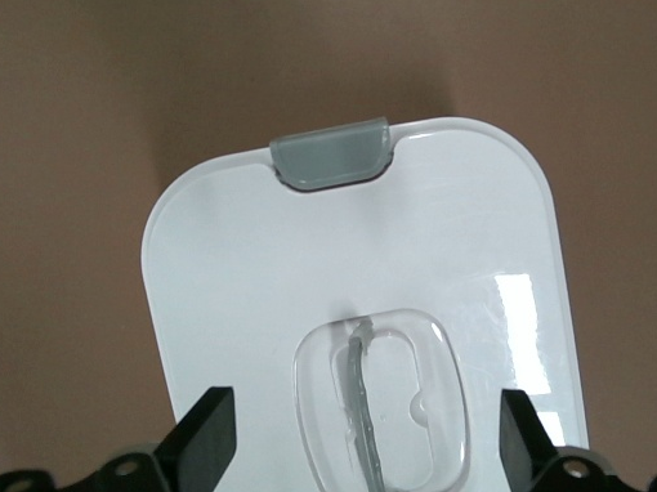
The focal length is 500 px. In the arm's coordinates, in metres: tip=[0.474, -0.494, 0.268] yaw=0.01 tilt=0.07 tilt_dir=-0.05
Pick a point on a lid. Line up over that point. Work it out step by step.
Lid: at (366, 305)
Where the gripper would land: (365, 320)
Error right in the image: about 0.000 m
Error up in the image: about 0.009 m
Image right, in the arm's axes = (cos(yaw), sin(yaw)) = (cos(0.01), sin(0.01)) = (1.000, 0.010)
Image up, in the arm's axes = (-sin(yaw), cos(yaw)) = (-0.010, 1.000)
Move = error right * image right + error up * image up = 0.000 * (1.000, 0.010) + 0.009 * (-0.010, 1.000) = (0.000, 0.009) m
New position = tip + move = (0.474, -0.494) + (0.000, 0.009) = (0.474, -0.485) m
Distance to move = sqrt(0.000^2 + 0.009^2) = 0.009 m
Lined up before moving (within 0.02 m)? 0.009 < 0.02, so yes
